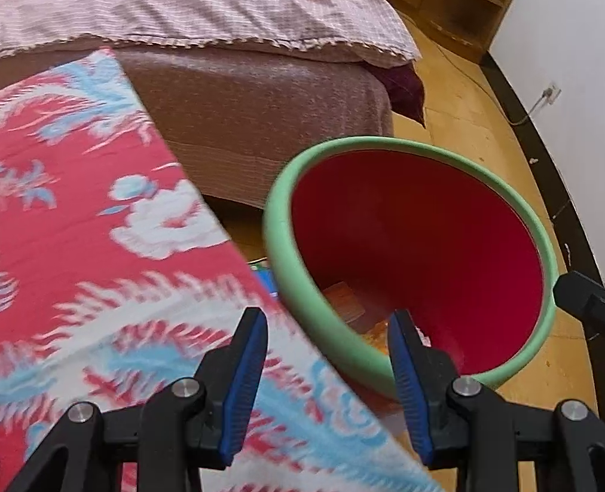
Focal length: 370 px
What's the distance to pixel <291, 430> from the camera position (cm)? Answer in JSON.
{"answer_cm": 16}

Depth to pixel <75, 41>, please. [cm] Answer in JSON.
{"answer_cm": 51}

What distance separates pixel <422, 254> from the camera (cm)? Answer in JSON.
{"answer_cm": 41}

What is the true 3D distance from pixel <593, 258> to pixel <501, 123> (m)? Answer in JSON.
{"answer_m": 0.86}

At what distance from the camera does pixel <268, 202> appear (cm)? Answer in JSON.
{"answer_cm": 25}

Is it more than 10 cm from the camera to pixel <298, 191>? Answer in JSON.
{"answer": true}

